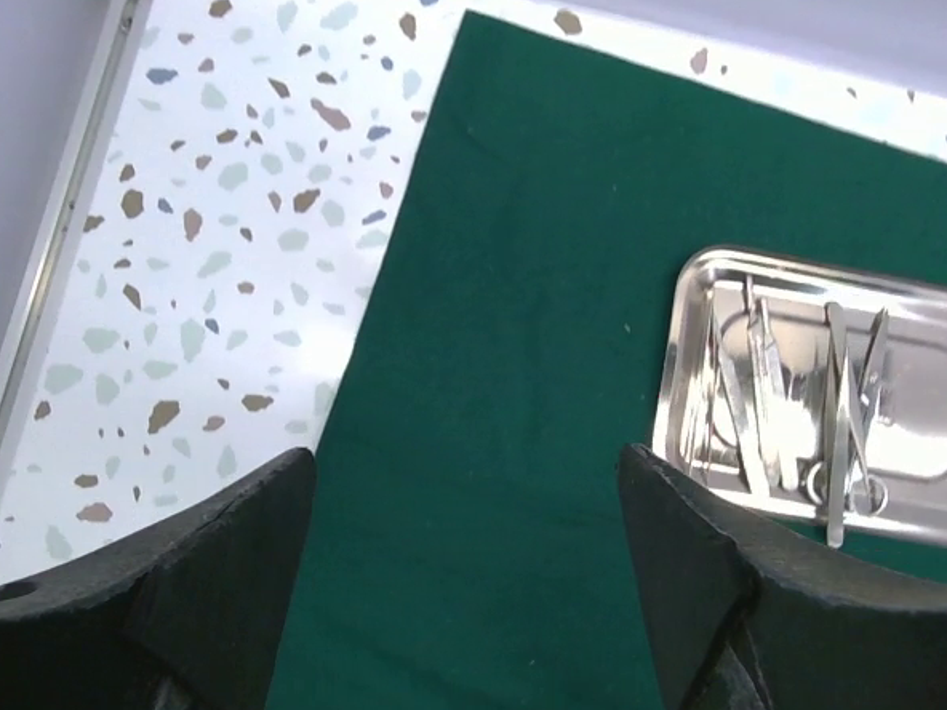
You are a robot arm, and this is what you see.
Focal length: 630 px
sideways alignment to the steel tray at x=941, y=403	0.301m right.
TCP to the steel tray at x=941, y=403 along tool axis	0.164m.
